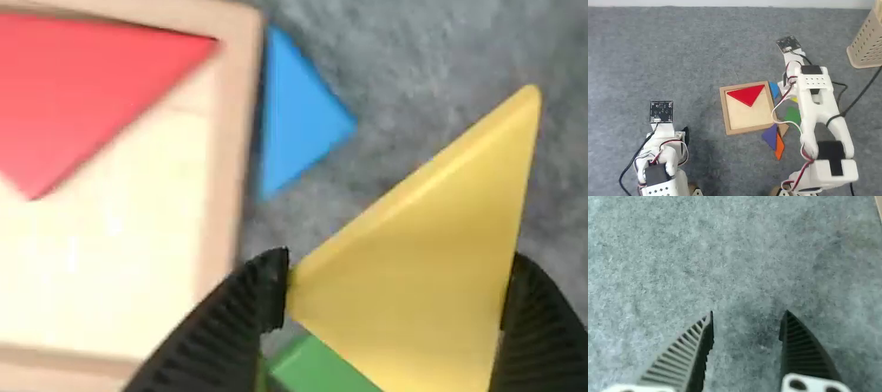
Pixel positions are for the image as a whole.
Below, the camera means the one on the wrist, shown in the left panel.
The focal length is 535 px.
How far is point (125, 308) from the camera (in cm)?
16.1
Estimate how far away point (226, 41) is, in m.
0.142
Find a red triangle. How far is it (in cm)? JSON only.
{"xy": [82, 86], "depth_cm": 14.0}
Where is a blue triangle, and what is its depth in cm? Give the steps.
Pixel: (297, 119)
Edges: (263, 111), (354, 117)
Apparent size = √((354 − 263)² + (117 − 111)²) = 91 px
Physical size ≈ 2.5 cm
Distance = focal length × physical size ÷ apparent size = 535 × 2.5 ÷ 91 = 14.7 cm
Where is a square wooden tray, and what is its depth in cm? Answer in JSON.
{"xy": [237, 132], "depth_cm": 14.7}
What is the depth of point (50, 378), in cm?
15.6
